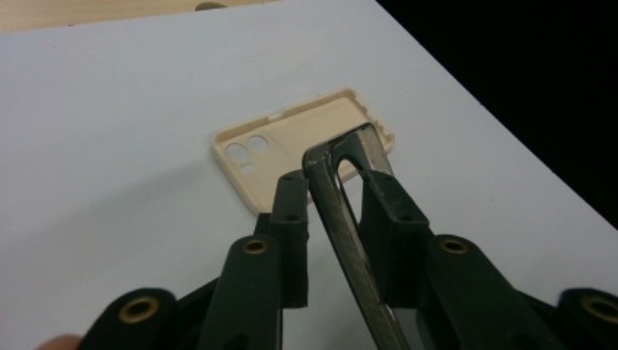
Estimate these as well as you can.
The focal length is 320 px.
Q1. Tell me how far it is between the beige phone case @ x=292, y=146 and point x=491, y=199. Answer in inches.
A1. About 8.8 inches, straight-line.

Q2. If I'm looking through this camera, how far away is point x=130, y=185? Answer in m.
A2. Around 0.213 meters.

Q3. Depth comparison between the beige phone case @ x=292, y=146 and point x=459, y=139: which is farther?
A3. Point x=459, y=139 is the more distant one.

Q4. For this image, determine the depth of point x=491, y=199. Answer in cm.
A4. About 33.6 centimeters.

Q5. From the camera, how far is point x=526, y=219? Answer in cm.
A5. 33.8 centimeters.

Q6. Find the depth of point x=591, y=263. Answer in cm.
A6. It's about 33.5 centimeters away.

